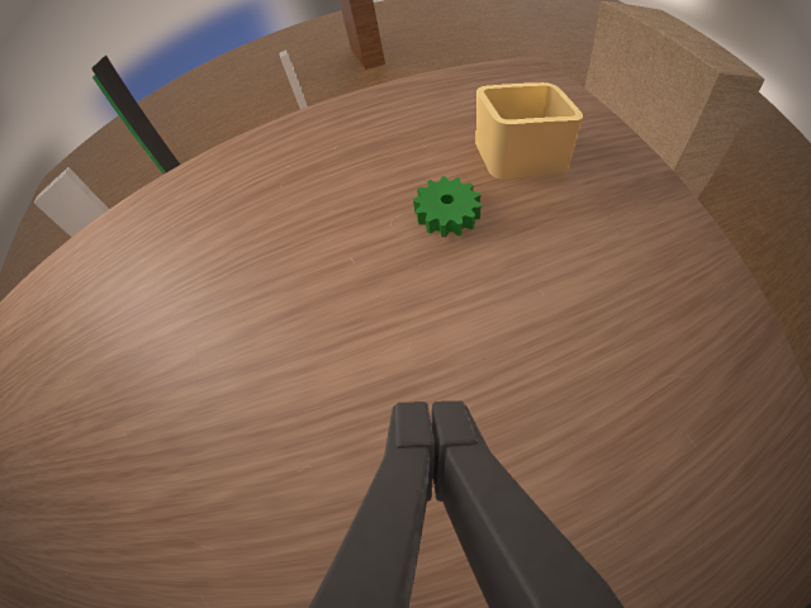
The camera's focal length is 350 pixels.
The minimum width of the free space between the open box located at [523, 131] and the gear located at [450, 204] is 28 mm.
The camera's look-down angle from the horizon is 63 degrees.
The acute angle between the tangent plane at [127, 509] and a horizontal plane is 0 degrees.
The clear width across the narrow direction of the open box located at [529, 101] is 46 mm.
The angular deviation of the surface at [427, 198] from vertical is 88 degrees.
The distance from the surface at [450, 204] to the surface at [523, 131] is 75 mm.
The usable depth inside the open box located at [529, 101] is 48 mm.
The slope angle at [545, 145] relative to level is 90 degrees.
